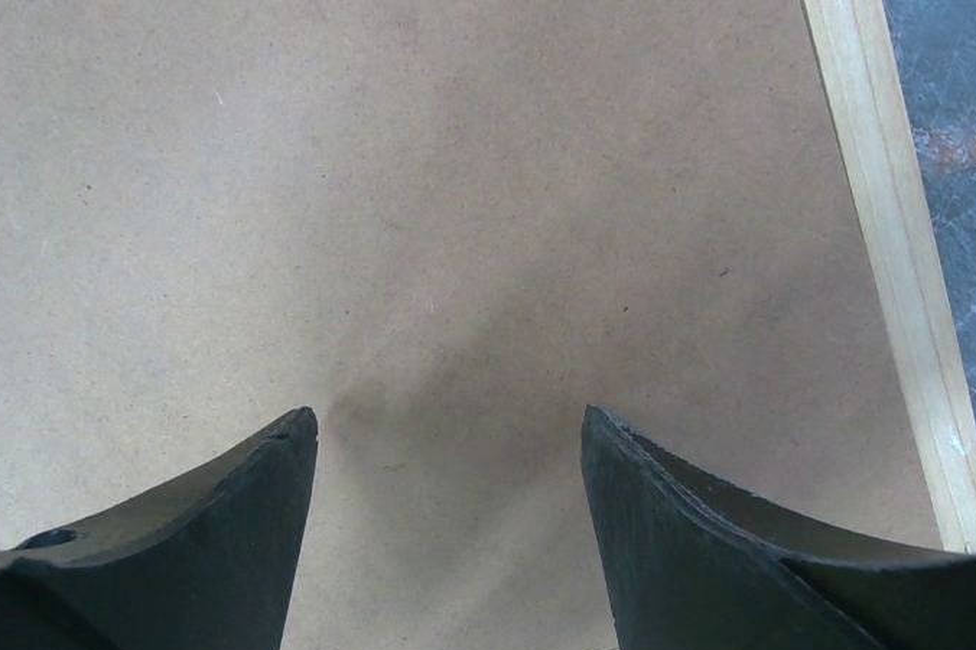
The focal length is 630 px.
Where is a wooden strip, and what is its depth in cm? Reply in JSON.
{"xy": [869, 123], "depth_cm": 15.0}
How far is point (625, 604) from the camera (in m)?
0.111
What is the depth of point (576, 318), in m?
0.163
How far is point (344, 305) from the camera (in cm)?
16.3
